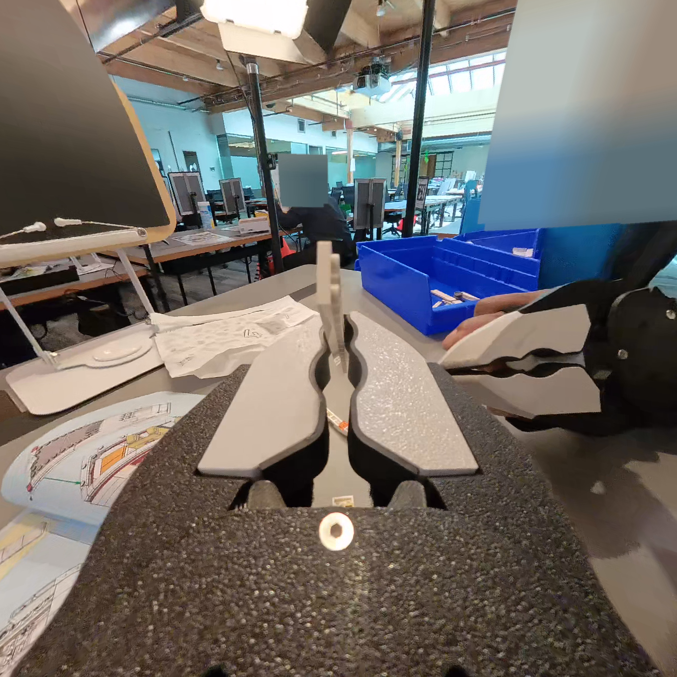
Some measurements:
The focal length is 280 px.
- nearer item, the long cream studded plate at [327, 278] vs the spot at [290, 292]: the long cream studded plate at [327, 278]
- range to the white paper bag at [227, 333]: 0.468 m
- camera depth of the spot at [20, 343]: 1.363 m
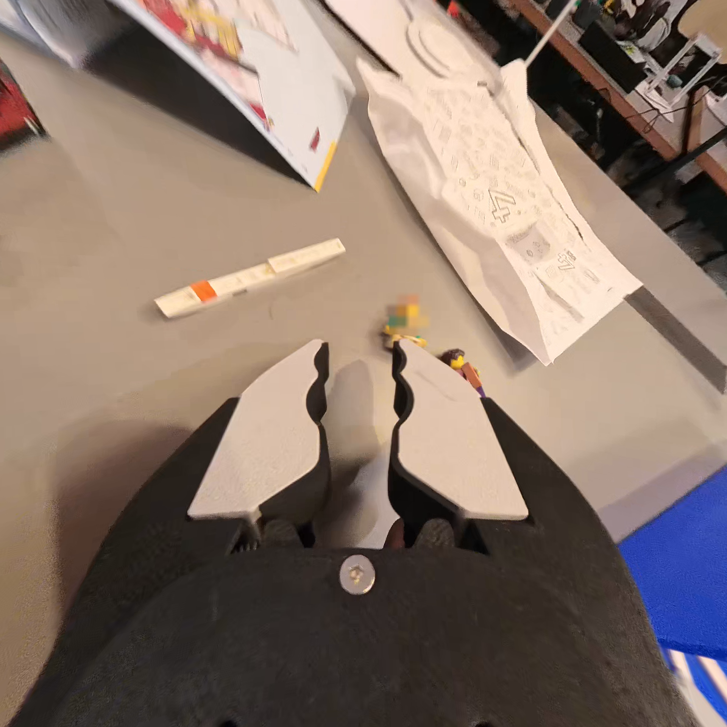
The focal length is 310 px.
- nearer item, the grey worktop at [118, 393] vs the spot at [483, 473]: the spot at [483, 473]
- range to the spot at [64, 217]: 0.142 m
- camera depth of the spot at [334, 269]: 0.188 m
